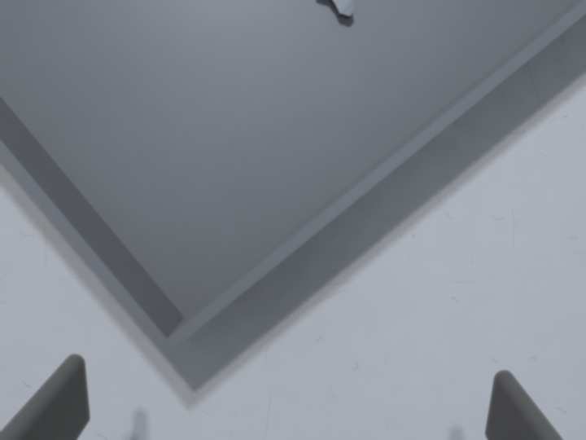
1. Can you tell how far the spot at pixel (264, 50) is from the camera, in centimetres? Answer in a sentence.
The camera is 14.8 centimeters from the spot at pixel (264, 50).
2. Can you tell how far the spot at pixel (475, 414) is from the camera, in centimetres? Answer in a sentence.
The camera is 15.6 centimeters from the spot at pixel (475, 414).
3. Can you tell how far the spot at pixel (368, 3) is from the camera, in centimetres? Answer in a sentence.
The camera is 14.9 centimeters from the spot at pixel (368, 3).
4. Can you tell how far the spot at pixel (345, 22) is from the camera, in centimetres? Answer in a sentence.
The camera is 14.9 centimeters from the spot at pixel (345, 22).
5. Can you tell how far the spot at pixel (541, 67) is from the camera, in centimetres? Answer in a sentence.
The camera is 15.6 centimeters from the spot at pixel (541, 67).
6. Can you tell how far the spot at pixel (100, 173) is from the camera, in centimetres? Answer in a sentence.
The camera is 14.5 centimeters from the spot at pixel (100, 173).
